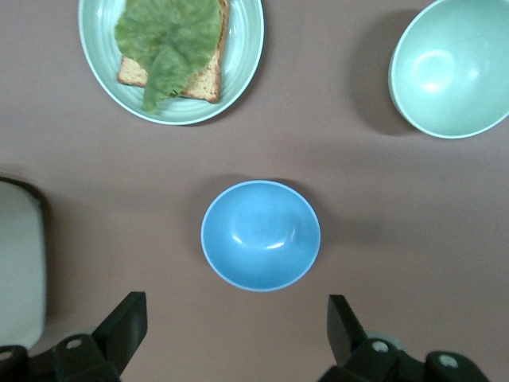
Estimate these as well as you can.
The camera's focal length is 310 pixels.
How far is the green bowl seen at <449, 63> from me, looking through this camera?
33.7cm

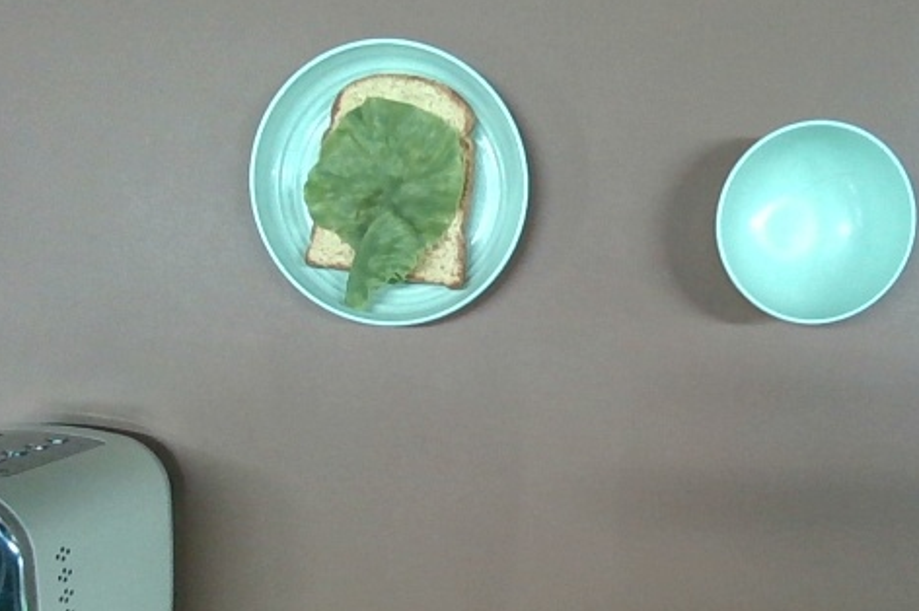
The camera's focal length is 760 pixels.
How far is the green bowl seen at <814, 207> from me, looking through this camera?
54.8cm

